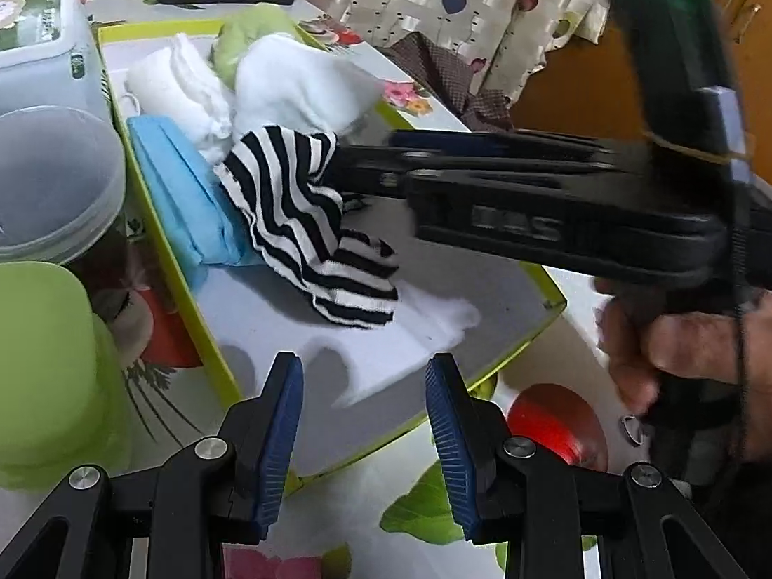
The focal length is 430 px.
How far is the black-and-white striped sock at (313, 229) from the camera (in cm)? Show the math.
Physical size ≈ 8.4 cm
Opposite edges: (261, 128), (363, 326)
Size in the image = √((363 − 261)² + (326 − 128)²) = 223 px
Distance from the camera = focal length × physical size / size in the image = 430 × 8.4 / 223 = 16.2 cm
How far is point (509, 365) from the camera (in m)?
0.20
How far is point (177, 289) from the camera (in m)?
0.14
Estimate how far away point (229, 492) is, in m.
0.07
